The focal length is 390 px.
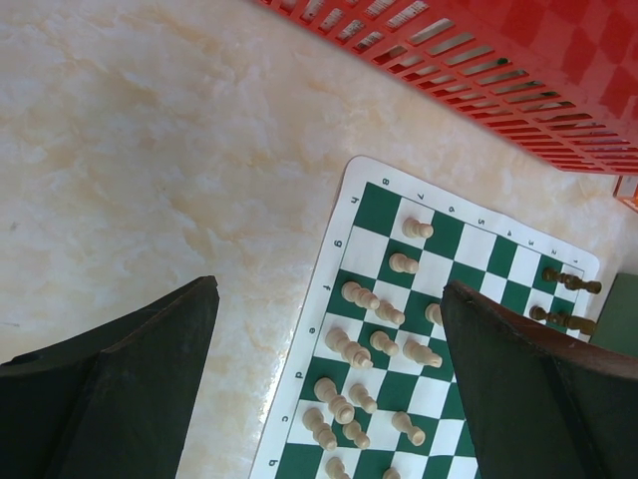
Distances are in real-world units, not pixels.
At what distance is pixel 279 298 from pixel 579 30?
10.07 inches

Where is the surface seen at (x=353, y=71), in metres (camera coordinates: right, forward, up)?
(0.023, 0.306, 0.133)

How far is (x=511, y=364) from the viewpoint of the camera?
0.299 ft

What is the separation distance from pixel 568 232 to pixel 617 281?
10.4 centimetres

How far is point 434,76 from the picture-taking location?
279 millimetres

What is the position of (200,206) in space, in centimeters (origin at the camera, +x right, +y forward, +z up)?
(-8.6, 27.3, 2.4)

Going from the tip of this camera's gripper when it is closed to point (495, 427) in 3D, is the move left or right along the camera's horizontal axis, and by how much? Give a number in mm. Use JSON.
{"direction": "right", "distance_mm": 44}

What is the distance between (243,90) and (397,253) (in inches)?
7.00

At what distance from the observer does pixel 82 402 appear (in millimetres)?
70

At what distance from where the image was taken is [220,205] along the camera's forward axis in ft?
0.912

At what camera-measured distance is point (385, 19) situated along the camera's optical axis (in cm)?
22.7

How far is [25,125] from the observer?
0.230m

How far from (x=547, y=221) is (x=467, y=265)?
0.375 feet

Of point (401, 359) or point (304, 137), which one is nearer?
point (304, 137)

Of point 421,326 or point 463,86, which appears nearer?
point 463,86

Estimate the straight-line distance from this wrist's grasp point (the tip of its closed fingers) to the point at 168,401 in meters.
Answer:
0.066

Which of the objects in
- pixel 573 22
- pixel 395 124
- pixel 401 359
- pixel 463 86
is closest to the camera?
pixel 573 22

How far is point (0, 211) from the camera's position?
23.0 cm

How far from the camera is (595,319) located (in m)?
0.451

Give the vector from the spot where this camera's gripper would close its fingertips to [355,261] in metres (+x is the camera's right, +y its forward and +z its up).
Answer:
(0.025, 0.173, 0.001)

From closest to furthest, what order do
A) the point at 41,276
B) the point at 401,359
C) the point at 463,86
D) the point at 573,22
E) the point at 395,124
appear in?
the point at 573,22 < the point at 41,276 < the point at 463,86 < the point at 395,124 < the point at 401,359

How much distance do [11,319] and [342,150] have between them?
0.821 feet

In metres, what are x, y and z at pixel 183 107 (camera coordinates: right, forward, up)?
(-0.095, 0.262, 0.090)

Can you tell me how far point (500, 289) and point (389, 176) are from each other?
17.1 centimetres

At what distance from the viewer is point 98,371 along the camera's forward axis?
0.245ft

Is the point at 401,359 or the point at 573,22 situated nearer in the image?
the point at 573,22

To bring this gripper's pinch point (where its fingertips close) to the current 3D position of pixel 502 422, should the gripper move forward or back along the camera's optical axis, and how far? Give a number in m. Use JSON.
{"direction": "back", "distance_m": 0.053}
